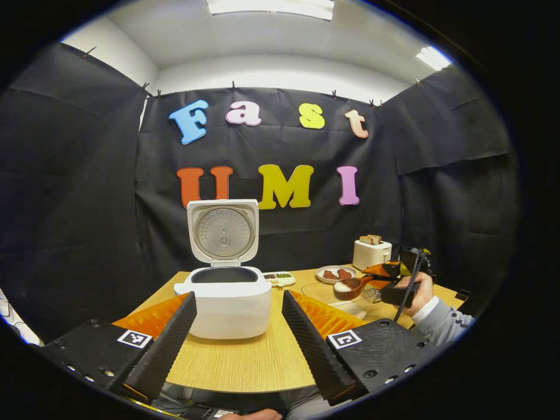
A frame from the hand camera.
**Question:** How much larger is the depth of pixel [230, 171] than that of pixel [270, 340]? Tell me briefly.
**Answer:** Relative to the camera, pixel [230, 171] is deeper than pixel [270, 340] by 0.625 m.

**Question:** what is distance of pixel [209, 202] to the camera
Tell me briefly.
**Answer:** From where the picture was taken, pixel [209, 202] is about 0.532 m away.

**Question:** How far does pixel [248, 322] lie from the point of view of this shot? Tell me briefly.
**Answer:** Pixel [248, 322] is at a depth of 0.335 m.

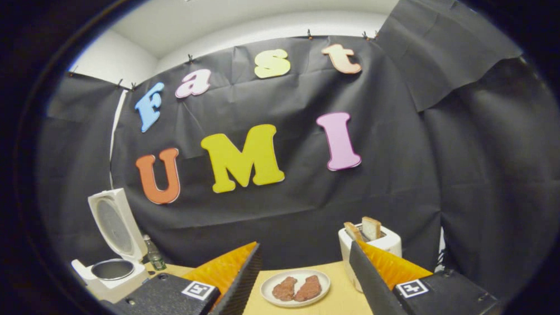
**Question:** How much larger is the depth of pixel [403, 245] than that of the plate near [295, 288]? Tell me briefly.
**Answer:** Relative to the camera, pixel [403, 245] is deeper than the plate near [295, 288] by 0.263 m.

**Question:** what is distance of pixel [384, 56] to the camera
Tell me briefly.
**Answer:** From where the picture was taken, pixel [384, 56] is about 0.847 m away.

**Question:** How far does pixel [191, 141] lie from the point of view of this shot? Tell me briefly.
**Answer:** Pixel [191, 141] is at a depth of 0.860 m.

